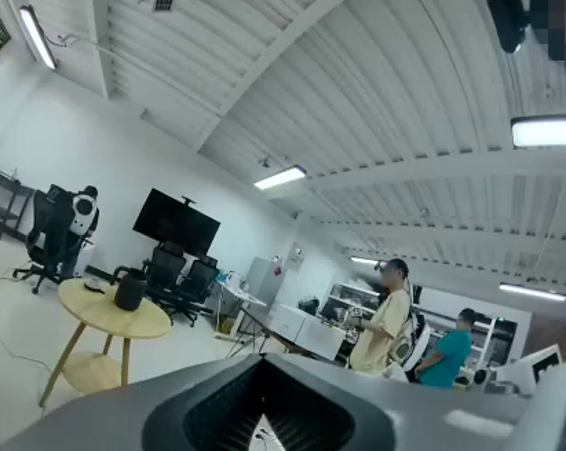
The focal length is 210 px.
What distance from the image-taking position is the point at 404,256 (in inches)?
184.56

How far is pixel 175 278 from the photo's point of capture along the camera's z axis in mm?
2796

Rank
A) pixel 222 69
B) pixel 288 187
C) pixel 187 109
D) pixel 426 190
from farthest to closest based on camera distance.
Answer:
1. pixel 288 187
2. pixel 187 109
3. pixel 426 190
4. pixel 222 69

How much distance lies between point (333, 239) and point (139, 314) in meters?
5.149

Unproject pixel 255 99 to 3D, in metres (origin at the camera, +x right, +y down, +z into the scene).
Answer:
(-0.303, -1.496, 2.310)

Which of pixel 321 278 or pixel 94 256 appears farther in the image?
pixel 321 278

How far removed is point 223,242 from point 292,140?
89.94 inches

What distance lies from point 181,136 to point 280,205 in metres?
2.490

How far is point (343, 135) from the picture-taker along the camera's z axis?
7.657 feet

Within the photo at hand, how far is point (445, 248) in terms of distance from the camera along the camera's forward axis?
342.4 centimetres

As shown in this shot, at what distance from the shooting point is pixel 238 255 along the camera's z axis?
13.561 ft

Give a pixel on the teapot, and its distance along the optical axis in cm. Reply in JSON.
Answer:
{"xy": [128, 290], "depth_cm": 81.7}

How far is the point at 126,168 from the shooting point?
297.4cm

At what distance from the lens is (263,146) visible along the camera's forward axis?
309.5 cm

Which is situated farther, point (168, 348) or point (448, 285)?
point (448, 285)

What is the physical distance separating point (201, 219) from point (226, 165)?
1333 mm

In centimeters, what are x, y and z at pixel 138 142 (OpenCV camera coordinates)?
(-245.2, -152.7, 308.7)

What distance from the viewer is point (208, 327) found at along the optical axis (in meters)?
3.081
